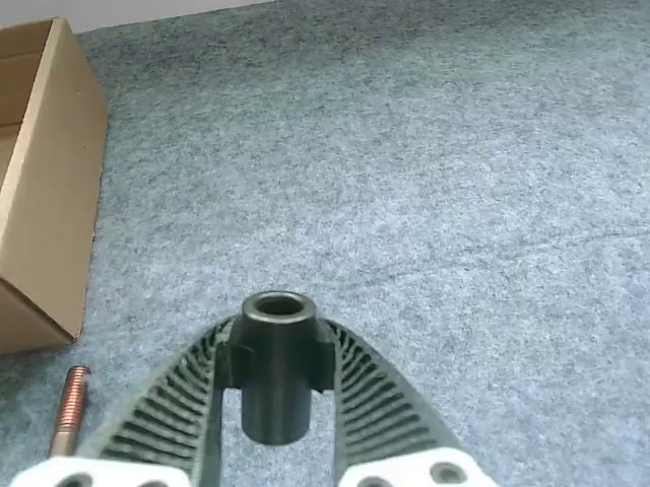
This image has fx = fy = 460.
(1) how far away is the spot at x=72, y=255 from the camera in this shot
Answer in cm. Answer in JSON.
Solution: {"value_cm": 22.9}
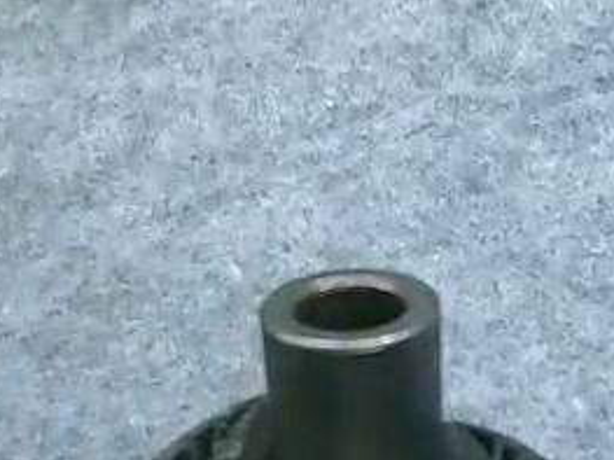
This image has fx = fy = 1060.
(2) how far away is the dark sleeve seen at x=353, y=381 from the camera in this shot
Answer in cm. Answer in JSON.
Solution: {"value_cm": 10.0}
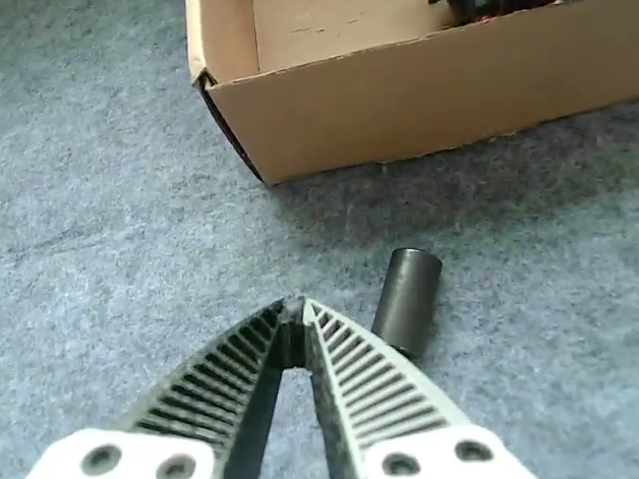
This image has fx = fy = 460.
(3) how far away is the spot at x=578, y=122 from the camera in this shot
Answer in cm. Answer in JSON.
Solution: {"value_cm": 17.1}
